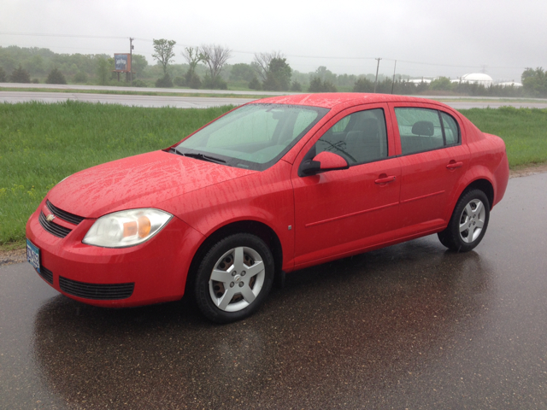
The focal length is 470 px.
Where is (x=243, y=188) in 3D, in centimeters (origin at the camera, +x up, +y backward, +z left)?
(12, -339, 22)

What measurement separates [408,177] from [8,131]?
32.2 feet

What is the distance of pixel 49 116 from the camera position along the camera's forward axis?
1225 centimetres

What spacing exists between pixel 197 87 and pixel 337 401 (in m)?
51.3

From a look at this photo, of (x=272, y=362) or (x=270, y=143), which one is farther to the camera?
(x=270, y=143)

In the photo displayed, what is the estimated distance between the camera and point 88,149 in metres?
9.78

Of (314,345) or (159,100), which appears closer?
(314,345)

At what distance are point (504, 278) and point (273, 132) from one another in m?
2.62

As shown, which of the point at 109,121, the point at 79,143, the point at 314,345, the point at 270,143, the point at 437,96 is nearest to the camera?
the point at 314,345

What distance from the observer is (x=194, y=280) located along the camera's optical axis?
3.21m

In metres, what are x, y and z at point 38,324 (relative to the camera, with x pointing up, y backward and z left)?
(-0.85, -3.38, 1.68)

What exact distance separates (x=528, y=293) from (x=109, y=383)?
3501mm

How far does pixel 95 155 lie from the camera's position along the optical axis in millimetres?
9172

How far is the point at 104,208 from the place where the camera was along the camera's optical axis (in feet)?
10.1

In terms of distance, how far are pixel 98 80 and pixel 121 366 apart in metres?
51.7

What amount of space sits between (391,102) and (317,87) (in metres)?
46.5

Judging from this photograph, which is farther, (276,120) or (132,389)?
(276,120)

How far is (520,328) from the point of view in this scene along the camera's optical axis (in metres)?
3.51

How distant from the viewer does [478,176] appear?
16.1 feet

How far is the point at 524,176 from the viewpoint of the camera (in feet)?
32.2

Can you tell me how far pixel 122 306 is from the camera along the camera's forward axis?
3072 mm

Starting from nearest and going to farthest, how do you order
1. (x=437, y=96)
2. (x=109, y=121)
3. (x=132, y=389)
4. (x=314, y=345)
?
1. (x=132, y=389)
2. (x=314, y=345)
3. (x=109, y=121)
4. (x=437, y=96)

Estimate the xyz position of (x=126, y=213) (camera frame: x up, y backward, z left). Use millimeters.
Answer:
(-53, -3064, 952)
